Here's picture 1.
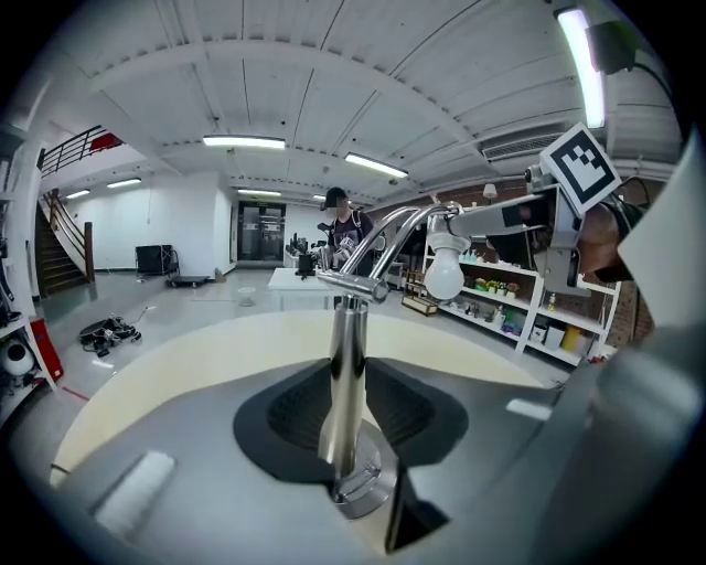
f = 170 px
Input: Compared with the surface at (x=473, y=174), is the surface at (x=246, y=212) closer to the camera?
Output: No.
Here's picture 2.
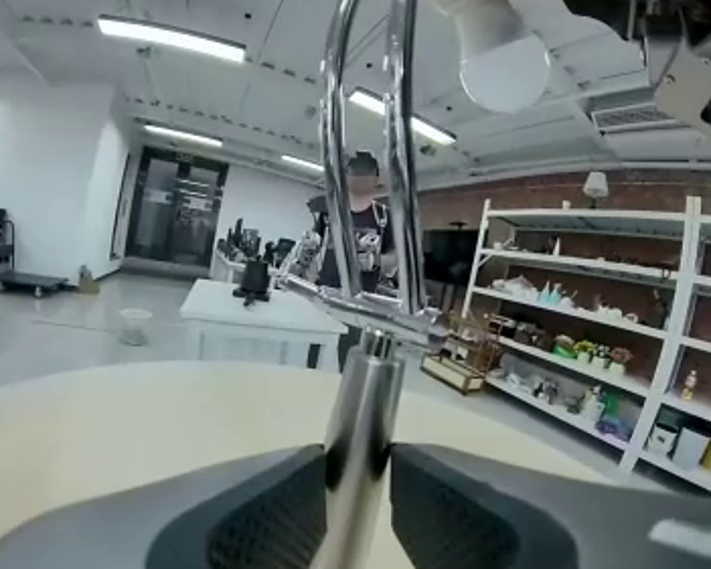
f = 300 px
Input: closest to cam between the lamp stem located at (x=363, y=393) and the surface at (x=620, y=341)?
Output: lamp stem located at (x=363, y=393)
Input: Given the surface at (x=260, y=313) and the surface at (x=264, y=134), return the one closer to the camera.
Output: surface at (x=260, y=313)
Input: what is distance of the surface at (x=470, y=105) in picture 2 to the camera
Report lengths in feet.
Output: 10
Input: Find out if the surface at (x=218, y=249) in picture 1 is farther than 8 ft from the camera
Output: Yes.
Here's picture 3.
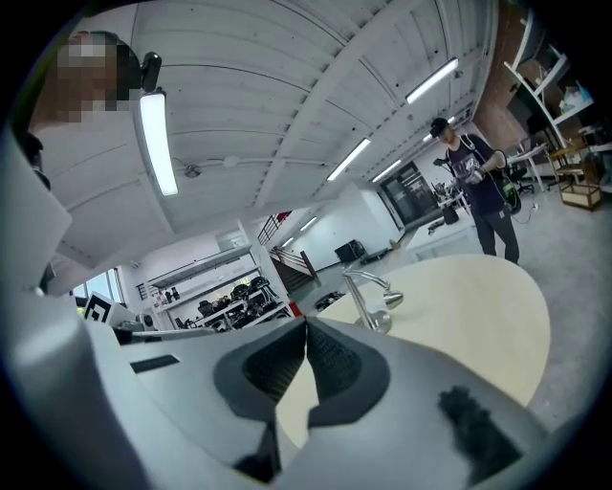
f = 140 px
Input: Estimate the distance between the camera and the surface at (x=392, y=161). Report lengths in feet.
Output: 14
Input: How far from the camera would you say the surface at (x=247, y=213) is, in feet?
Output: 11
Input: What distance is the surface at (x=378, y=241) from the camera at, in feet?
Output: 15
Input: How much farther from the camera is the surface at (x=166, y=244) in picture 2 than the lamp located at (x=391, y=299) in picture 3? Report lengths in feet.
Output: 15
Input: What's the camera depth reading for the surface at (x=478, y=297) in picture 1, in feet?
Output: 8
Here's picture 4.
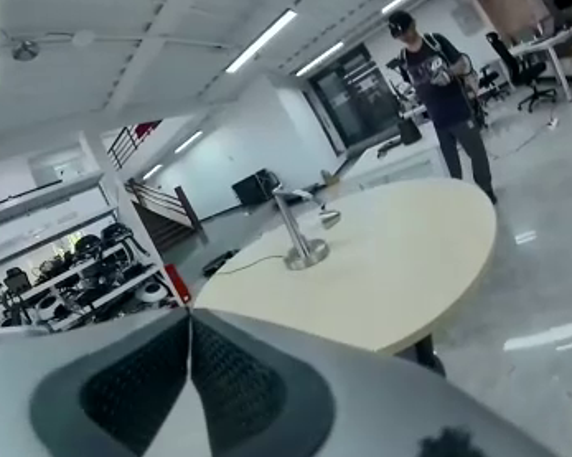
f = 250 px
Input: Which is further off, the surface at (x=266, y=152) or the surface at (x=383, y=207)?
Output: surface at (x=266, y=152)
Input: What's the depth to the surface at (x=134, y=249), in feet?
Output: 8
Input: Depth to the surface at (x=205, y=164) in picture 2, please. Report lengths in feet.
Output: 16
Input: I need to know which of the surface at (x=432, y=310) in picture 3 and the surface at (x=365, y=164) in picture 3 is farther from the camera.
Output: surface at (x=365, y=164) in picture 3
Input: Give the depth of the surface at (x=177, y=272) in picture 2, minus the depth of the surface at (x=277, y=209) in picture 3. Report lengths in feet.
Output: 4
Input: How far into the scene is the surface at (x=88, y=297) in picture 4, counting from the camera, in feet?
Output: 6
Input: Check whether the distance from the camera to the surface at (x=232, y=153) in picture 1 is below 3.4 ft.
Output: No.
